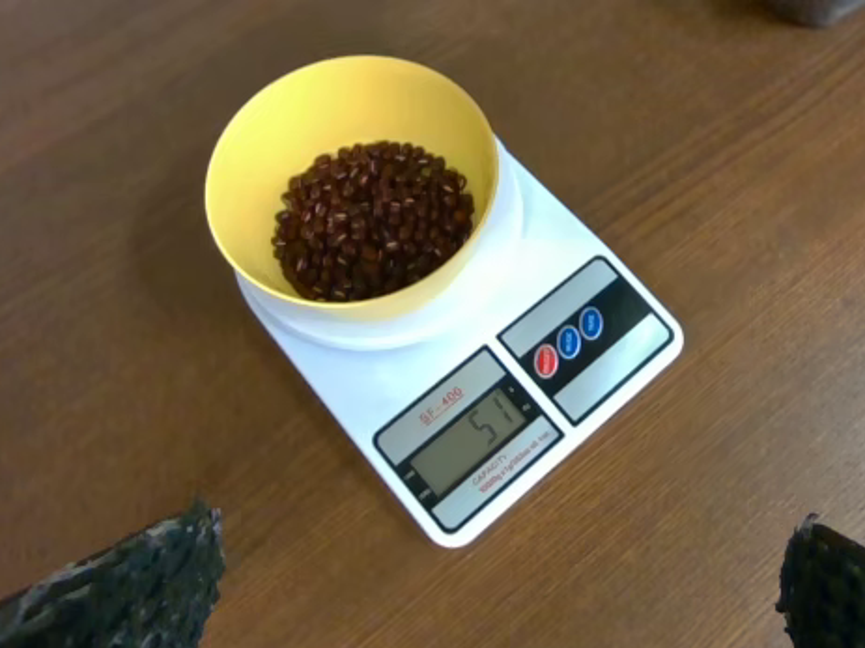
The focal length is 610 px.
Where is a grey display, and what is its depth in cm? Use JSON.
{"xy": [492, 421], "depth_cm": 27.6}
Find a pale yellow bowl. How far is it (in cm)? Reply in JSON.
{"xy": [357, 99], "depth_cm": 28.1}
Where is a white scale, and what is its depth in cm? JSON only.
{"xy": [469, 385], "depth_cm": 27.9}
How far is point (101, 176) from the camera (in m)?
0.350
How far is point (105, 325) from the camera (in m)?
0.316
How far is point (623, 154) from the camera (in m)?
0.349
